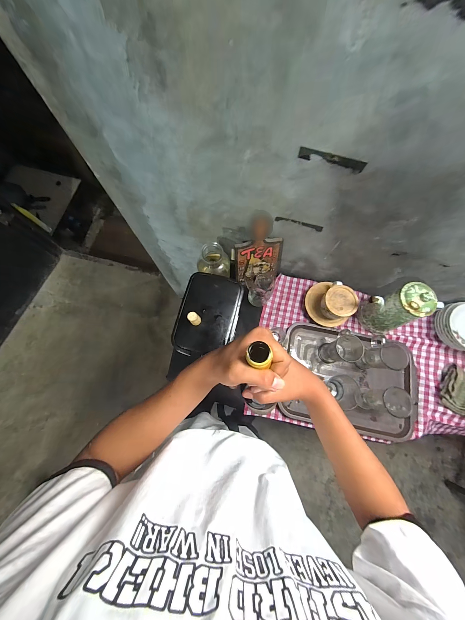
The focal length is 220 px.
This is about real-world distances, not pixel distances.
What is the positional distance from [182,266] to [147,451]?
33.66 inches

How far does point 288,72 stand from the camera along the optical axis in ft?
0.99

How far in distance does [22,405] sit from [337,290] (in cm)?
187.6

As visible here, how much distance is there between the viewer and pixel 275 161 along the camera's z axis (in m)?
0.43

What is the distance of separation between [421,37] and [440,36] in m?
0.02

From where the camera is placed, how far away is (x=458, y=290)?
681 millimetres

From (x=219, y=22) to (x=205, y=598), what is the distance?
22.78 inches

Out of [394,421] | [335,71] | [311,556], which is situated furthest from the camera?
[394,421]

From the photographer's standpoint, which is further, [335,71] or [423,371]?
[423,371]

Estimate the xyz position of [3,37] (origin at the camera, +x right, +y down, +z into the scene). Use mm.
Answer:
(-363, -431, 351)

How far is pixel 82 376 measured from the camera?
1453mm

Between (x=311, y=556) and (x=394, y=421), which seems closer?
(x=311, y=556)

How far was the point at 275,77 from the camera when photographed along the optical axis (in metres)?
0.31

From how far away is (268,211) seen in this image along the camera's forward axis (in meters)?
0.56

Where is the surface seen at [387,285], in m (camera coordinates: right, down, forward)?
(0.508, -0.080, 0.728)

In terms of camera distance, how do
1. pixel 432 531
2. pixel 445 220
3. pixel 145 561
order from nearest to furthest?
pixel 145 561, pixel 445 220, pixel 432 531

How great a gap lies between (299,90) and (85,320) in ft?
5.78

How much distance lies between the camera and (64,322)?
1.58 metres

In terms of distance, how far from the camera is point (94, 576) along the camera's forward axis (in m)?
0.15

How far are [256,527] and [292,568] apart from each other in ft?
0.17

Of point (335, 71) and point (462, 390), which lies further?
point (462, 390)

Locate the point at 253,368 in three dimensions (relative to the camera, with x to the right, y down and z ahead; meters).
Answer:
(0.022, 0.062, 0.236)

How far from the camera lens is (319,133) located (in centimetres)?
36.5
